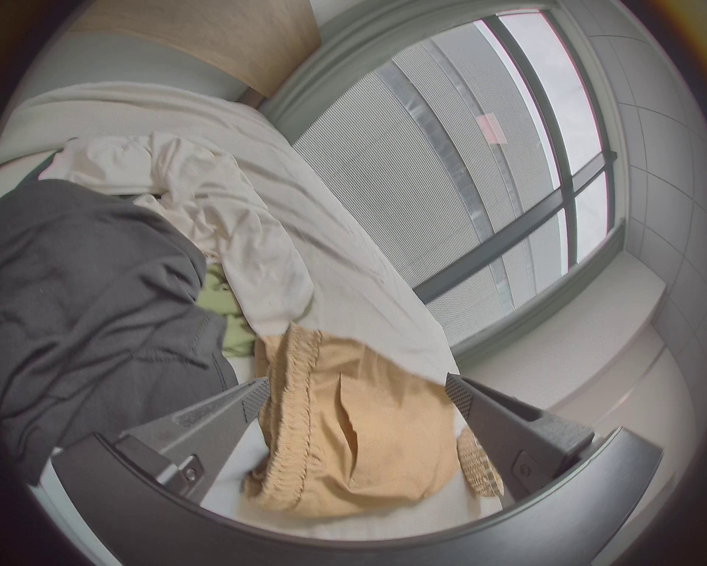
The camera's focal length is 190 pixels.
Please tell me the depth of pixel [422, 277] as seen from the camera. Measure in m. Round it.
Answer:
approx. 1.43 meters
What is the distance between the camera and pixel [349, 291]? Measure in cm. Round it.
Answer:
approx. 43 centimeters
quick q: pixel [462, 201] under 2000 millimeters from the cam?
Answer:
yes
